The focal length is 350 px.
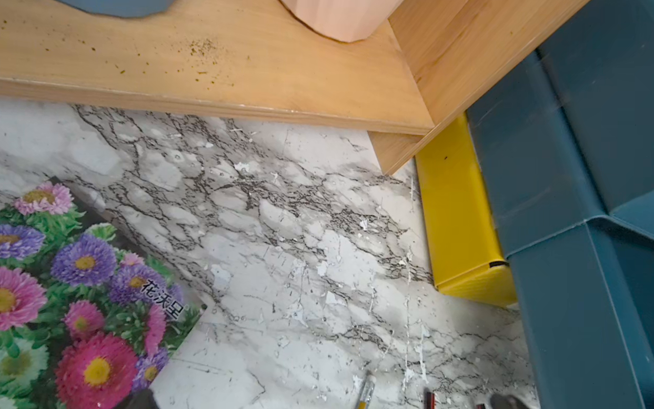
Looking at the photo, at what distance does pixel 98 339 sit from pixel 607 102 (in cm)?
32.9

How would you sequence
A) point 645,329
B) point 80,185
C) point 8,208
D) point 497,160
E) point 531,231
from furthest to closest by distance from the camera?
point 645,329
point 497,160
point 531,231
point 80,185
point 8,208

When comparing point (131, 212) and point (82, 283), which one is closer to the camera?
point (82, 283)

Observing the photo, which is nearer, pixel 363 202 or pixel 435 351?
pixel 435 351

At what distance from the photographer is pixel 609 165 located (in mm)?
223

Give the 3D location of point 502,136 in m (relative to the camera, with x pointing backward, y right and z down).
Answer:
(-0.303, 0.147, -0.053)

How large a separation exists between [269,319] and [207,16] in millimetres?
194

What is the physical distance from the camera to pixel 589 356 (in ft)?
0.716

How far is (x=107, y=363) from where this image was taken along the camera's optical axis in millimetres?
174

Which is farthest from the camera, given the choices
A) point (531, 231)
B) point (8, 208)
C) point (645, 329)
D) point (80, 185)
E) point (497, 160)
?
point (645, 329)

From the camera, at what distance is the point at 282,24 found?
0.884 ft

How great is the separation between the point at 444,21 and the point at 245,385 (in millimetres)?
305

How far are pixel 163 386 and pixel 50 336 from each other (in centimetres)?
6.3

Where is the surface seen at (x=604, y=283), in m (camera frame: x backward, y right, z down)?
(-0.221, 0.171, 0.046)

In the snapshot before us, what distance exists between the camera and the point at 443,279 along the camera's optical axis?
32.0 cm

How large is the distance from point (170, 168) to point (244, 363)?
0.454 ft

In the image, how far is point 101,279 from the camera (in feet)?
0.621

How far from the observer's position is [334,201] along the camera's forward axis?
0.323m

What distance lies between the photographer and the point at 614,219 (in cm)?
22.6

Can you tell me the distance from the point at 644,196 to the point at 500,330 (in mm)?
199

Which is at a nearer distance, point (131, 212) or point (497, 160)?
point (131, 212)

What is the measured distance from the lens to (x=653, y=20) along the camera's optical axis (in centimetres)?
22.6

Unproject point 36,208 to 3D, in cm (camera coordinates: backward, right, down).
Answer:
(-18.7, -15.6, 0.2)
